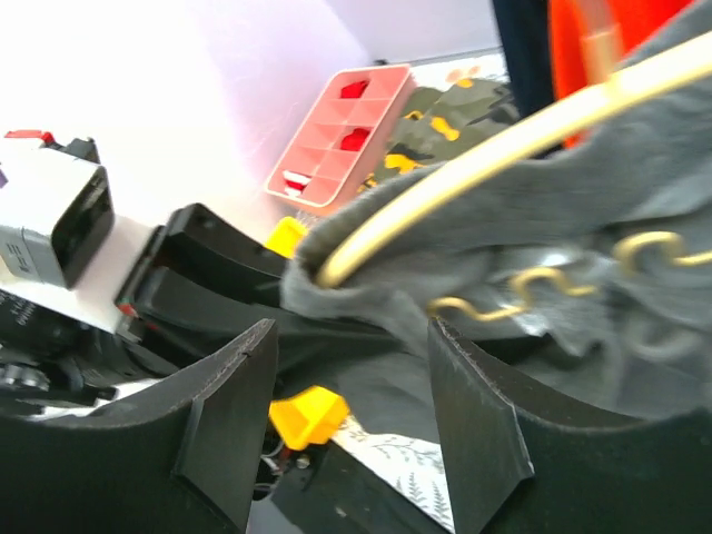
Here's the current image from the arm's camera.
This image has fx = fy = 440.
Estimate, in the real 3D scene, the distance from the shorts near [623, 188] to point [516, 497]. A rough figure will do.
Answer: 0.15 meters
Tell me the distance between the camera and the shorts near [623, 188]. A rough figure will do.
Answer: 0.17 meters
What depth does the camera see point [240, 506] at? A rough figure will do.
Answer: 0.10 meters
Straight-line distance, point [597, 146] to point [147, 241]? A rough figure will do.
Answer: 0.20 meters
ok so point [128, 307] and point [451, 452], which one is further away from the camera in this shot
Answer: point [128, 307]
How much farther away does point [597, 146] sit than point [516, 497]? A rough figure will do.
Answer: 0.09 meters
